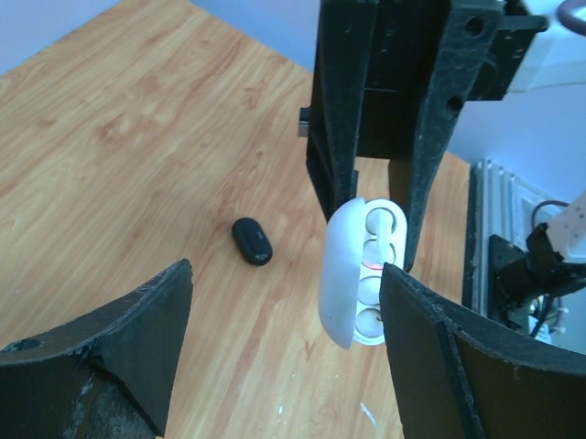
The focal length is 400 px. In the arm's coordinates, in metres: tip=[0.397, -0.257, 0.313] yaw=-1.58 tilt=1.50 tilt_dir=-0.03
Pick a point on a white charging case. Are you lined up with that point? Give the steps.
White charging case: at (363, 230)
Spot straight below the gripper: (187, 408)
Error right in the image ≈ 0.033 m
Error up in the image ≈ 0.021 m
Image right, in the arm's axes = (cos(yaw), sin(yaw)) = (cos(-1.58), sin(-1.58)) = (-0.009, -1.000)
Image up, in the arm's axes = (-sin(yaw), cos(yaw)) = (1.000, -0.009)
Move = error right * image right + error up * image up = 0.033 * (-0.009, -1.000) + 0.021 * (1.000, -0.009) = (0.021, -0.033) m
Goal = tip + move = (0.397, -0.257) + (0.021, -0.033) = (0.418, -0.290) m
Distance to move = sqrt(0.021^2 + (-0.033)^2) = 0.039 m
Lined up (within 0.02 m)? 0.039 >= 0.02, so no
